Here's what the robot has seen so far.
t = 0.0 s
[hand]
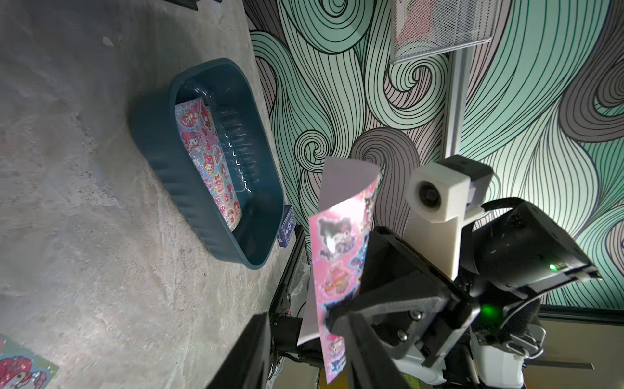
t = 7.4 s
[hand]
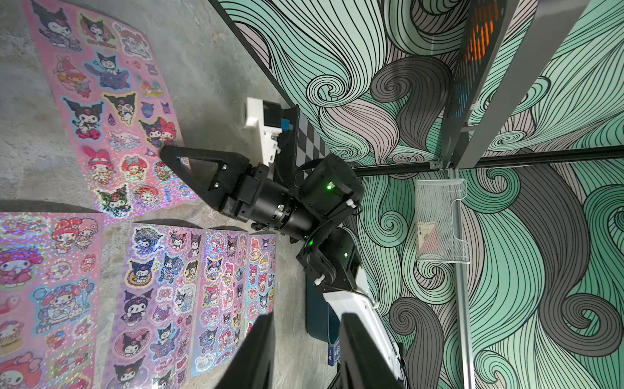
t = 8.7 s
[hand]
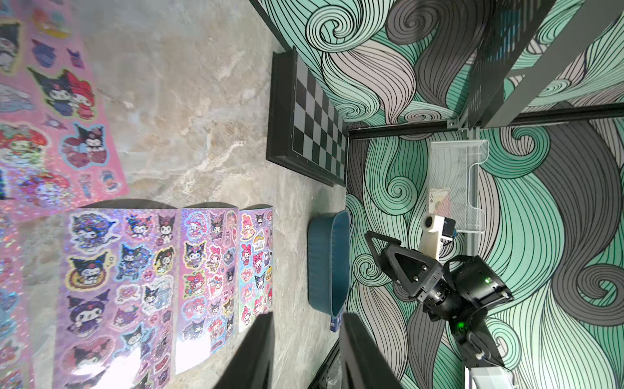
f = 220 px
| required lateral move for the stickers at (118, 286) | Left |
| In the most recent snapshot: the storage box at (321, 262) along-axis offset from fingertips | 33 cm |
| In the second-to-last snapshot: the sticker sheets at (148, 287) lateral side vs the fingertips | Left |
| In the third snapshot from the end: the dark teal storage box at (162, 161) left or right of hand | Left |
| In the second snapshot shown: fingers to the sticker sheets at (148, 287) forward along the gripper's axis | 10 cm |
